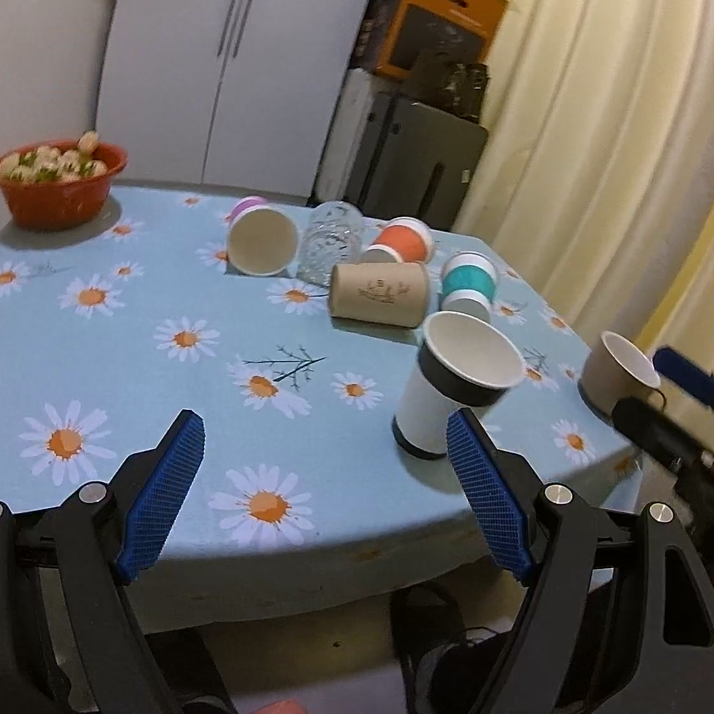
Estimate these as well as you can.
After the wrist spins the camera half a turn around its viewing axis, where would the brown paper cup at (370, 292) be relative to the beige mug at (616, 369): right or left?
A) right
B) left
A
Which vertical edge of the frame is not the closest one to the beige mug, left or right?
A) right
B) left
B
